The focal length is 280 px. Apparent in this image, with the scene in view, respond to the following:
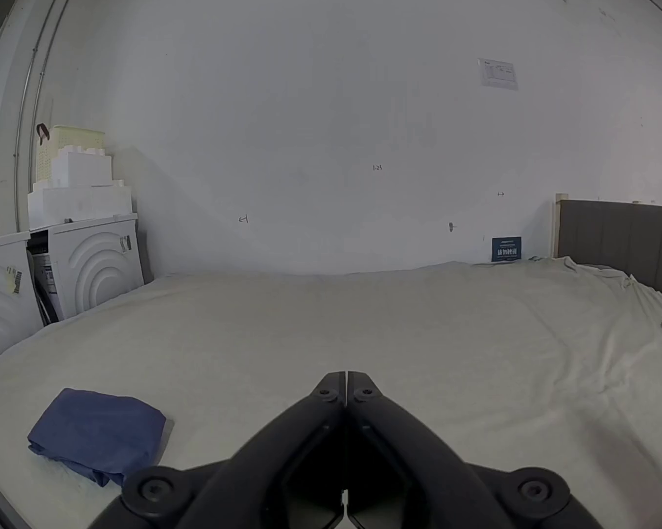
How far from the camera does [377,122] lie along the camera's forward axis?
3.708 ft

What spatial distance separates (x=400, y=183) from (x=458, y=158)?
0.306 m

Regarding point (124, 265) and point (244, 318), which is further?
point (124, 265)

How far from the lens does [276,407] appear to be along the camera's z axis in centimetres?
39.8

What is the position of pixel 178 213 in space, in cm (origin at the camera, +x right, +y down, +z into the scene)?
(-79.8, -26.0, 129.9)

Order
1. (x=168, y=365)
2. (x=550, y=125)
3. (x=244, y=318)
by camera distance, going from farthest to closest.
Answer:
(x=550, y=125) → (x=244, y=318) → (x=168, y=365)

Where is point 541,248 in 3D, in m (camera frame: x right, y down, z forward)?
(1.093, -0.077, 1.171)

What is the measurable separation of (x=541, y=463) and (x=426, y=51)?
152.9 cm

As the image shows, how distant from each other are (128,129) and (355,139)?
132.5cm

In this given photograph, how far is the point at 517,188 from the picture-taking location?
1128 mm

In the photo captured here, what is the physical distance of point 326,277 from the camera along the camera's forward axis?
45.15 inches

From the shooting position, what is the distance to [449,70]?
3.395ft

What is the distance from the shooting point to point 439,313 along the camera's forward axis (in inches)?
27.41

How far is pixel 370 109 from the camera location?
3.671ft

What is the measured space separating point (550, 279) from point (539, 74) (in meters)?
1.137

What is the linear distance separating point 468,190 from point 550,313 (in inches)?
29.83

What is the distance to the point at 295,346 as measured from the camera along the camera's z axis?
0.585 metres

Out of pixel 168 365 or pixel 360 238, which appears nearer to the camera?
pixel 168 365

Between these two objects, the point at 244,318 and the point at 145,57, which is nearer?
the point at 244,318

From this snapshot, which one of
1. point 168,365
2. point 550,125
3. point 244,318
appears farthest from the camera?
point 550,125

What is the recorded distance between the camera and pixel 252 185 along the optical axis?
1238 mm

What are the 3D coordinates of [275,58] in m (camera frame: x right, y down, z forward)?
(-0.281, -0.994, 1.089)

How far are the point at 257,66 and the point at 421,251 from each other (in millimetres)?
1206
